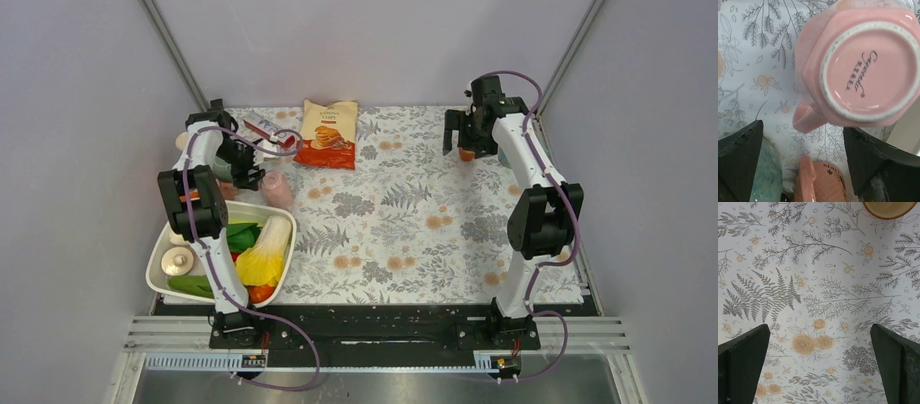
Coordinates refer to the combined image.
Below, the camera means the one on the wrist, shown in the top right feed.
Estimate how far the teal mug located at (767, 168) sits to the left or right of the gripper tips.
Answer: 37mm to the left.
Tell me how far into the scene the pink dotted mug located at (824, 181) sits, measured from the camera.
Answer: 204mm.
In the left-right direction, how far is the pink dotted mug located at (824, 181) from the fingers?
Answer: 24mm to the right.
